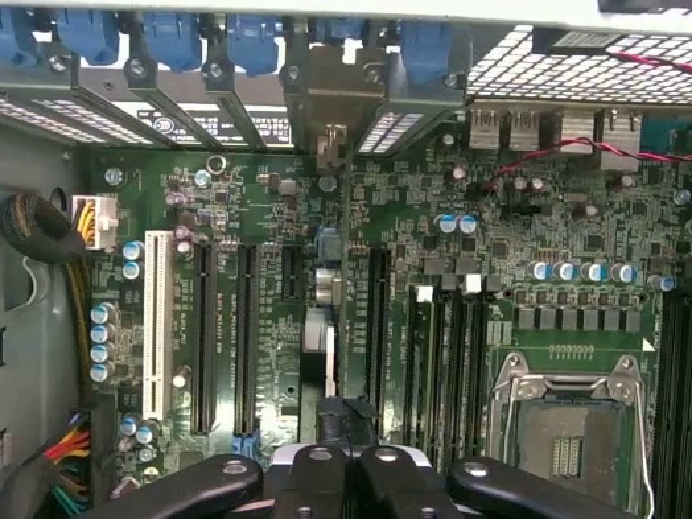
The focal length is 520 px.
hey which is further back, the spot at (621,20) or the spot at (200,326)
spot at (200,326)
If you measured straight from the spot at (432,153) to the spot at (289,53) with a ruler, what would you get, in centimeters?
12.8
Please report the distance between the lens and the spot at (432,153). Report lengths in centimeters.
24.5
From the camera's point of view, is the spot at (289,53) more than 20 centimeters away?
nope
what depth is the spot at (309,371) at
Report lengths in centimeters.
17.2
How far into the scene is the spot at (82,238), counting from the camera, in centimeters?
20.1
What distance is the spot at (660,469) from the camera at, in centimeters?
26.3
